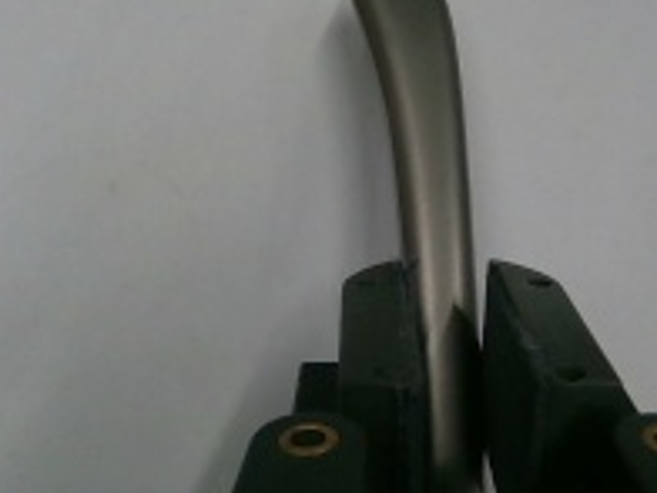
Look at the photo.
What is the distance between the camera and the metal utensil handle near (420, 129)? Approx. 11.5 centimetres
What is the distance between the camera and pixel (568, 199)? Approx. 14.1 centimetres
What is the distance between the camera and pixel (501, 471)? Approx. 8.4 centimetres
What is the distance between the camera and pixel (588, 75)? Approx. 15.6 centimetres
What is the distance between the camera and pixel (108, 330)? Approx. 13.0 centimetres
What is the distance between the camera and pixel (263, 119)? Approx. 15.0 centimetres
